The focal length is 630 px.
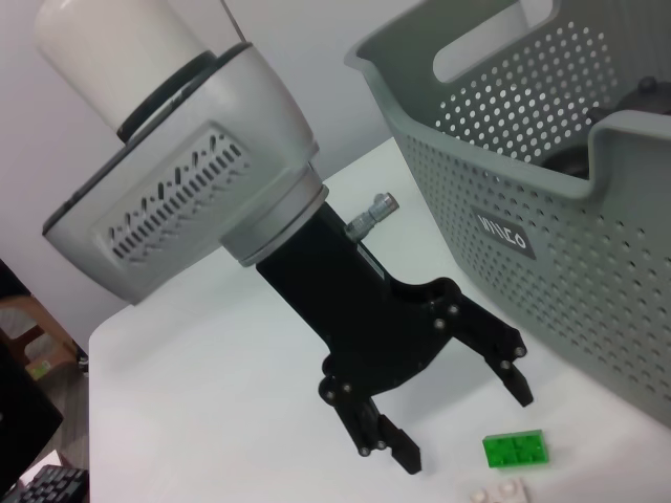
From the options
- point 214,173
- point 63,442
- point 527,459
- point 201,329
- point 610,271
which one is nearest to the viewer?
point 214,173

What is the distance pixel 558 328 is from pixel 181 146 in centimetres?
24.1

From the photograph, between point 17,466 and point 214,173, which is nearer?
point 214,173

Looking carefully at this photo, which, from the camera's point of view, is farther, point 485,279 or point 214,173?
point 485,279

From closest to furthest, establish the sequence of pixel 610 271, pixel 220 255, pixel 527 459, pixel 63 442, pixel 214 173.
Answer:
pixel 214 173
pixel 610 271
pixel 527 459
pixel 220 255
pixel 63 442

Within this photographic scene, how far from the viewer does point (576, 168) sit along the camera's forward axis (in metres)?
0.531

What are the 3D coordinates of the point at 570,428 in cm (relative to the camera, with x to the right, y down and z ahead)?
(12.7, 9.6, 35.5)

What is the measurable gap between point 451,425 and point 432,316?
11.9 cm

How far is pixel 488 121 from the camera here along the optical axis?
1.737ft

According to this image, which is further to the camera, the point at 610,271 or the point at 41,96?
the point at 41,96

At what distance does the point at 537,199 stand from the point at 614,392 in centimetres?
13.2

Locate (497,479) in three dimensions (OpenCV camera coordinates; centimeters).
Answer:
(8.5, 12.3, 35.1)

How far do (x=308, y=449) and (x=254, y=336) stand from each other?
0.552 feet

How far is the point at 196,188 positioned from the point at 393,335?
0.410ft

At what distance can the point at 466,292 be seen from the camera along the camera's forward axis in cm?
49.3

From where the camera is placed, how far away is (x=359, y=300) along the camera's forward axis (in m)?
0.297

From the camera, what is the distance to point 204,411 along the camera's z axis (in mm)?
529

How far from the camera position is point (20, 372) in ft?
2.697

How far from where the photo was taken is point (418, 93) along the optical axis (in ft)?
1.638

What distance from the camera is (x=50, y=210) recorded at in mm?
777

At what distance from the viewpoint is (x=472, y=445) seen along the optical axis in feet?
1.236

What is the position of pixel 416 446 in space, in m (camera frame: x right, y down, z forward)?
(0.043, 0.109, 0.364)

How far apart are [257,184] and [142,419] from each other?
39.4cm
